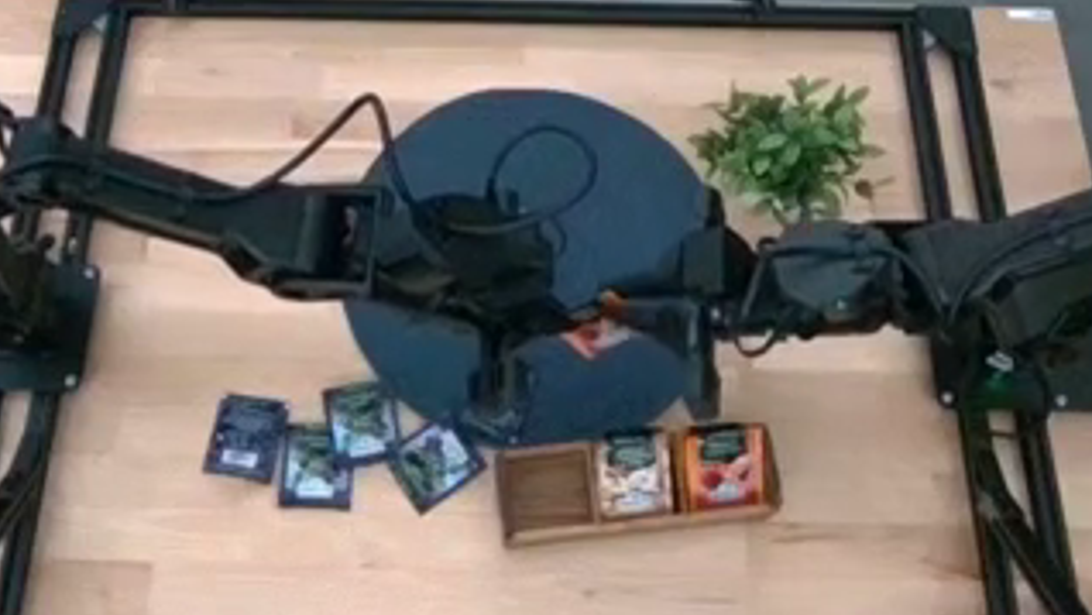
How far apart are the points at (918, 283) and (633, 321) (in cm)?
21.1
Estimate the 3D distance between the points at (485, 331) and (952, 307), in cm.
33.9
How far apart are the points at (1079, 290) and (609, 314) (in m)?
0.375
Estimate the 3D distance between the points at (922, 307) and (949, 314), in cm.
1.9
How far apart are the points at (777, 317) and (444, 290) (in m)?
0.247
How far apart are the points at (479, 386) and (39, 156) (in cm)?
34.8
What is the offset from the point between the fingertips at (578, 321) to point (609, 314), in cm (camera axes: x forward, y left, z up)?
-3.6, -2.2, 1.0
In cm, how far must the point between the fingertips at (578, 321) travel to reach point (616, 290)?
4.5
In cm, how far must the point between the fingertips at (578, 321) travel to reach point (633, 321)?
6.4
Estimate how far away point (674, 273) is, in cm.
85.9
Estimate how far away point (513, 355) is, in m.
0.808
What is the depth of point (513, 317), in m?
0.833
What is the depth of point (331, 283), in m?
0.747
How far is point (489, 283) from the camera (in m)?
0.802
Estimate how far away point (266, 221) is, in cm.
74.3
